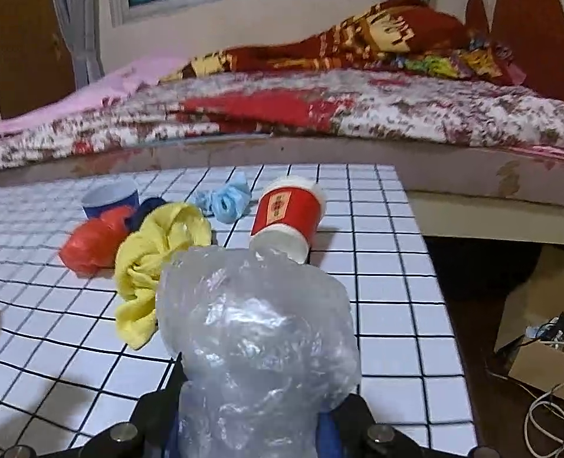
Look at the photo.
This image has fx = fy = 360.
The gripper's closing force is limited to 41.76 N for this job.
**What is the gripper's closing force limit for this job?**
The closing force limit is 41.76 N.

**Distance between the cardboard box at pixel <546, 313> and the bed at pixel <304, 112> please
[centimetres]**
~80.5 cm

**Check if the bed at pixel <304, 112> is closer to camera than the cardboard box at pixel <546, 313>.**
yes

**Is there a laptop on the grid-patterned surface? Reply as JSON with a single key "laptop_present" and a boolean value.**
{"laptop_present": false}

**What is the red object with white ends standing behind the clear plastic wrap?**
It looks like a red and white paper cup.

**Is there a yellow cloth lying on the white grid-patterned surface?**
Yes, there is.

